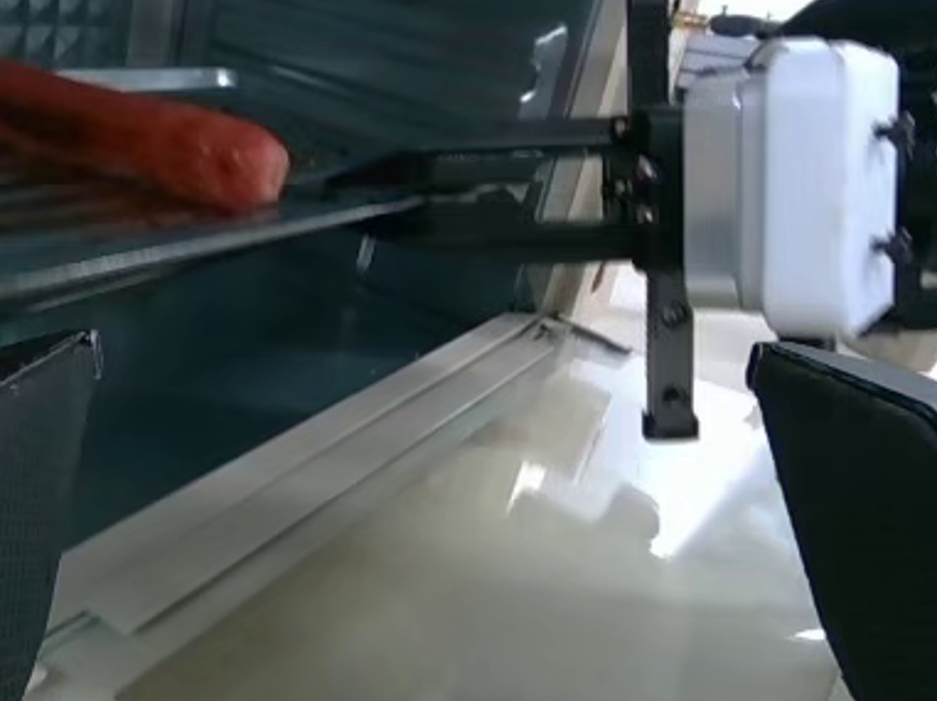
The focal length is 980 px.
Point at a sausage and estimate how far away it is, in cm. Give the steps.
Pixel: (205, 156)
Edges: (110, 174), (132, 93)
Apparent size = sqrt((132 - 110)**2 + (174 - 93)**2) = 84 px
True size ~ 2.3 cm
Depth = focal length * true size / apparent size = 980 * 2.3 / 84 = 26.8 cm
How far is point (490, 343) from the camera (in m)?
0.351
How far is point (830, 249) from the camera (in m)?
0.176
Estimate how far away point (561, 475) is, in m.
0.320
